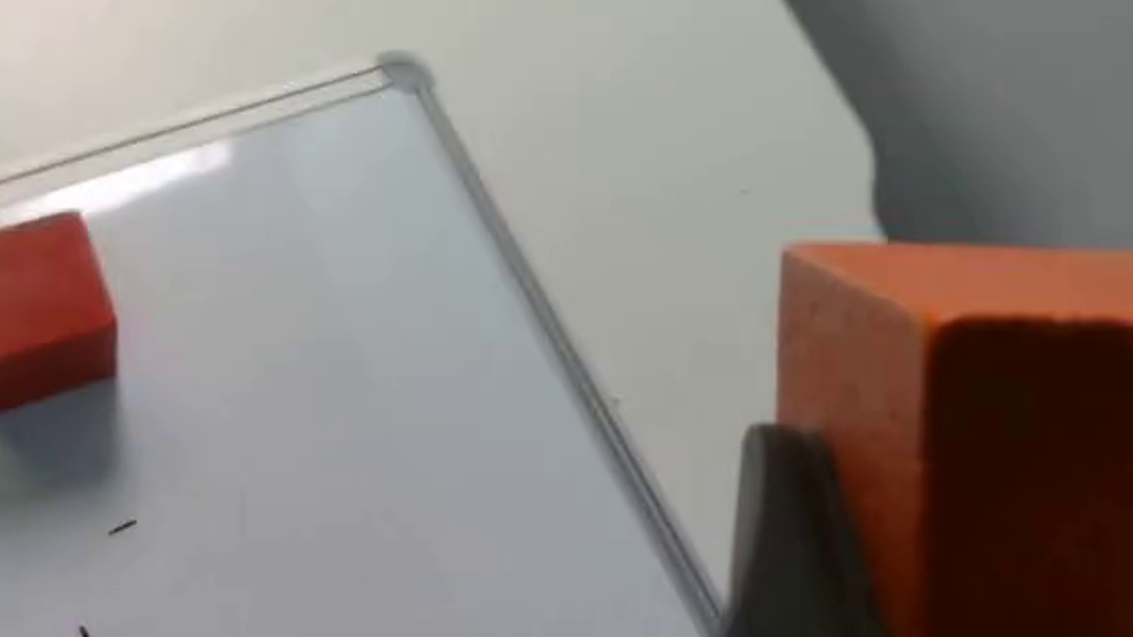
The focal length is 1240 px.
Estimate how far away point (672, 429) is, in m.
0.59
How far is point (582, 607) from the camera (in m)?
0.53
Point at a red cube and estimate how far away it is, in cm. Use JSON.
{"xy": [35, 315], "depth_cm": 45.7}
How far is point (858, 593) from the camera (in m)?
0.08
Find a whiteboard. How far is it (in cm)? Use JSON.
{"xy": [350, 437], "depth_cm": 53.1}
